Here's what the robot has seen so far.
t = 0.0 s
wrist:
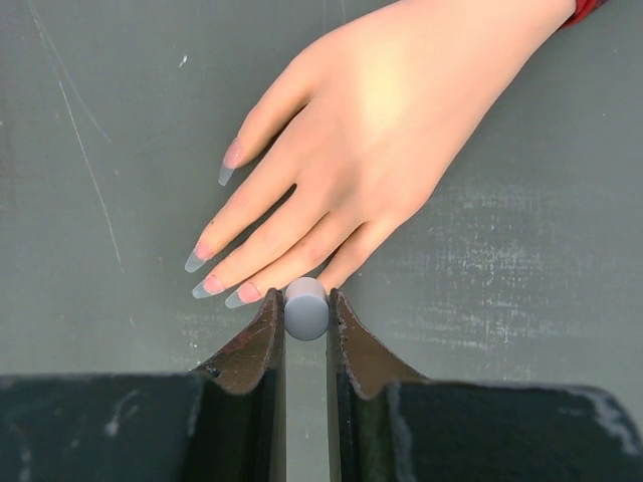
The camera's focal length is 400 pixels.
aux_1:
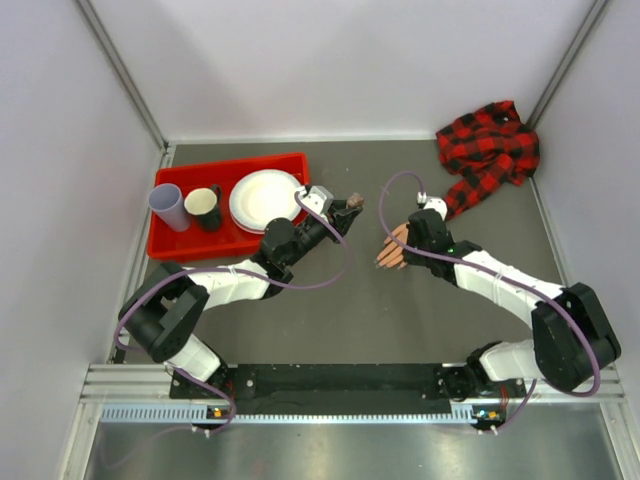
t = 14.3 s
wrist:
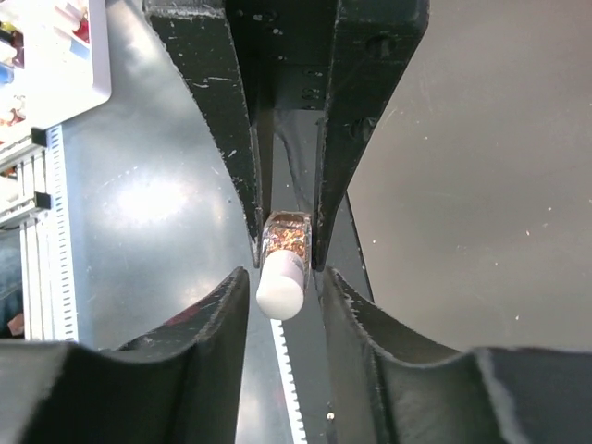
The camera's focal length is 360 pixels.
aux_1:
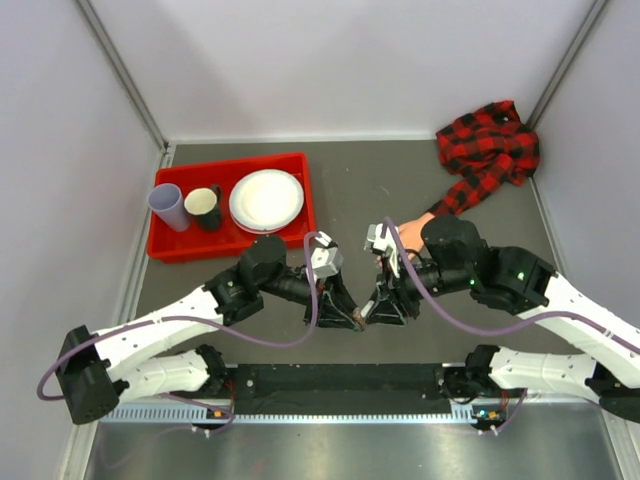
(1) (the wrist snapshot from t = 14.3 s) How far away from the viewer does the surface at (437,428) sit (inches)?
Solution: 1.7in.
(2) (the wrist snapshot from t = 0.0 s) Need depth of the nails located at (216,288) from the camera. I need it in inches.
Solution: 8.1in.
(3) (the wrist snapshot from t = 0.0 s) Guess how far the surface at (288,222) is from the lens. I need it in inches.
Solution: 7.1in.
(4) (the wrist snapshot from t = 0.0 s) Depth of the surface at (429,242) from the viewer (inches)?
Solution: 7.7in.
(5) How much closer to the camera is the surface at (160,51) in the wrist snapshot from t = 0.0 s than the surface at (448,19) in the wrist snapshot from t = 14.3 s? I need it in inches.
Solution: 8.2in.
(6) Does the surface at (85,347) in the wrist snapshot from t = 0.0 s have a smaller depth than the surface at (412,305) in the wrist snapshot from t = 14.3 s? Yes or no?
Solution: Yes.
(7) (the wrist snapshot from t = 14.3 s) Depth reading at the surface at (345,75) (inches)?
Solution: 4.0in.
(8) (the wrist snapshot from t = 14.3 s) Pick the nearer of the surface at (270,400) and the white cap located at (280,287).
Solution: The white cap located at (280,287).
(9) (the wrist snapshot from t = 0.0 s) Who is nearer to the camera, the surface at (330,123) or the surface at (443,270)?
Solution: The surface at (330,123).
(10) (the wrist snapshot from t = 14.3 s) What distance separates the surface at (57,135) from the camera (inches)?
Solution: 25.5in.
